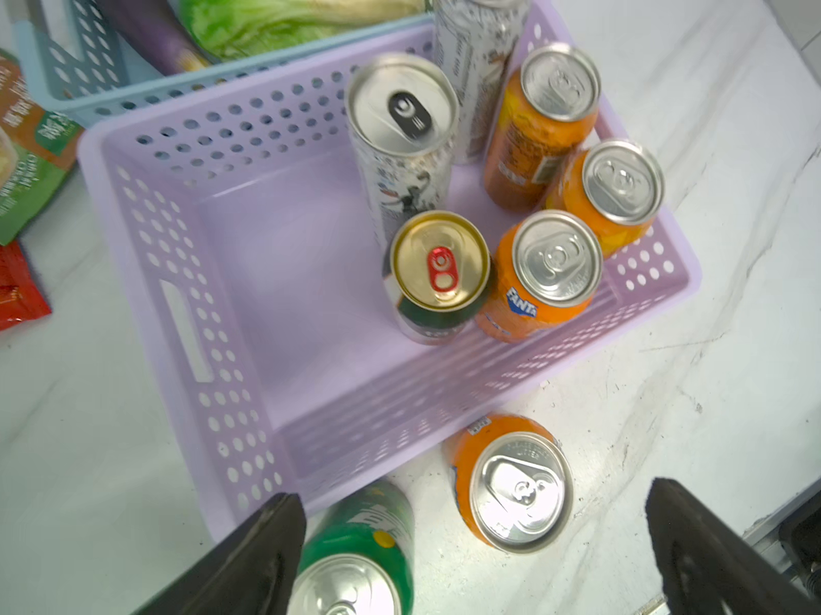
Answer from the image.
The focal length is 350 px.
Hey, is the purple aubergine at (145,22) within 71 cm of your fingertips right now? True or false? true
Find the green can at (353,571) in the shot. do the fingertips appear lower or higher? higher
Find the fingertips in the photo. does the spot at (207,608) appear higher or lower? lower
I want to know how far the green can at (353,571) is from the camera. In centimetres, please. 15.7 cm
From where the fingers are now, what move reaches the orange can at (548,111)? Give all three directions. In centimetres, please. right by 6.0 cm / up by 9.3 cm / forward by 17.6 cm
